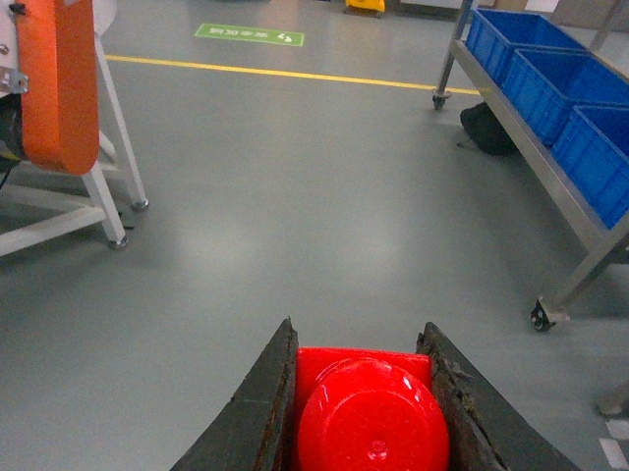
the surface at (x=97, y=228) to the surface at (x=459, y=425) straight line: 1.577 m
the surface at (x=593, y=174) to the surface at (x=590, y=397) straight line: 0.644 m
the surface at (x=590, y=397) vs the surface at (x=97, y=228) closest: The surface at (x=590, y=397)
the surface at (x=106, y=266) distance from the surface at (x=588, y=402): 1.526 m
